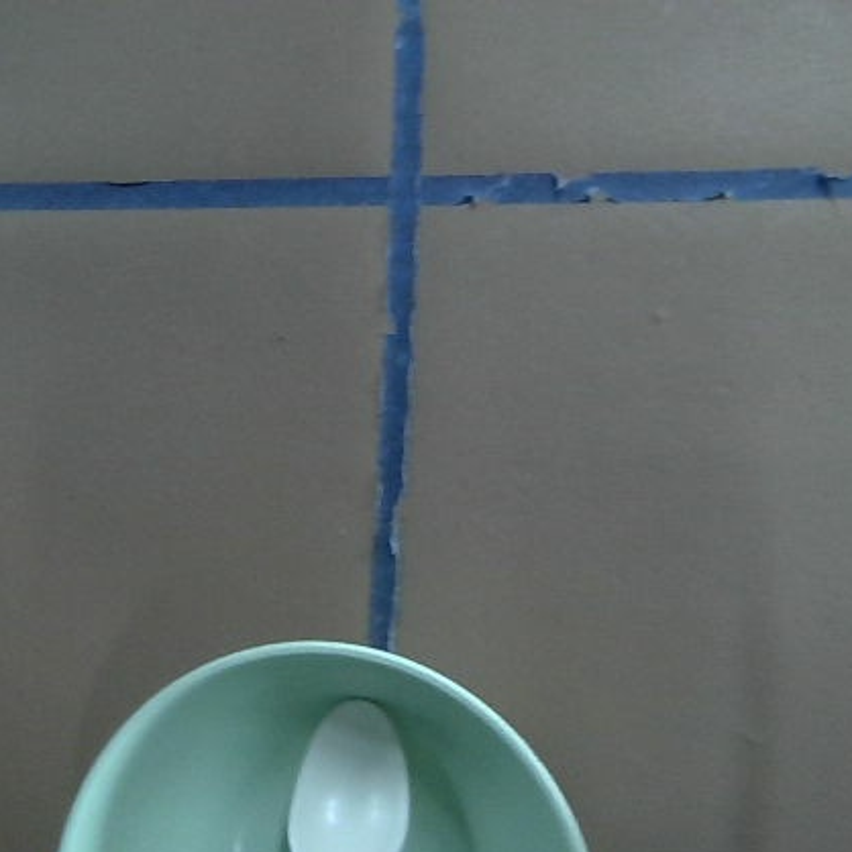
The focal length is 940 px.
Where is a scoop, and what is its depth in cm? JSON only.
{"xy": [349, 816], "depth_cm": 26.5}
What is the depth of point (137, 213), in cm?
32.0
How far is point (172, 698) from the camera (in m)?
0.239
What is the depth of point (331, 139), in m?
0.312
